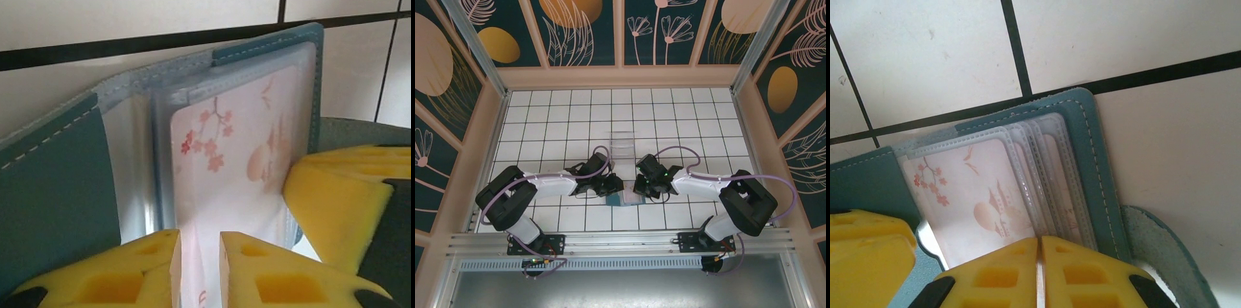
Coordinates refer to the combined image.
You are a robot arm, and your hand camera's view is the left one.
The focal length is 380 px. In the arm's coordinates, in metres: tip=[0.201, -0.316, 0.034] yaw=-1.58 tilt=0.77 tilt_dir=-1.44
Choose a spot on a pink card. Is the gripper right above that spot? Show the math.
Pink card: pixel (235, 138)
Going straight down, the gripper lands at: (170, 227)
Offset right in the picture ≈ 0.026 m
Offset up in the picture ≈ 0.017 m
Picture right, in the arm's axes = (cos(yaw), sin(yaw)) = (cos(-1.58), sin(-1.58)) = (-0.009, -1.000)
Picture up, in the arm's axes = (-sin(yaw), cos(yaw)) = (1.000, -0.009)
Move = offset right · picture right + offset up · picture up = 0.026 · (-0.009, -1.000) + 0.017 · (1.000, -0.009) = (0.017, -0.026) m
New position = tip + move = (0.201, -0.316) + (0.017, -0.026) = (0.218, -0.342) m
Distance to move = √(0.017² + (-0.026)²) = 0.031 m
Lined up (within 0.02 m)? 0.031 ≥ 0.02, so no
